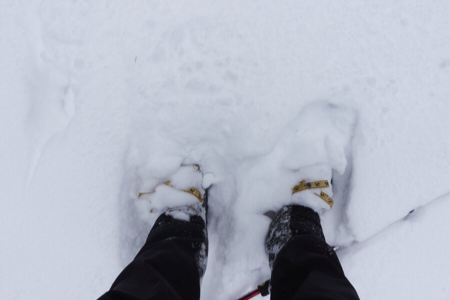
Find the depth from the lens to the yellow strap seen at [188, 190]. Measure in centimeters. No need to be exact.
The yellow strap seen at [188, 190] sits about 77cm away.
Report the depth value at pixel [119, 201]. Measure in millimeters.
That's 775mm.
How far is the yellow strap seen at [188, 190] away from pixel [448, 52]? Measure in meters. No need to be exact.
It's about 0.59m.
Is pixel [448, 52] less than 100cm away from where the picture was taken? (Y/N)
Y
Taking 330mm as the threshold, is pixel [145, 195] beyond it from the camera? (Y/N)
Y
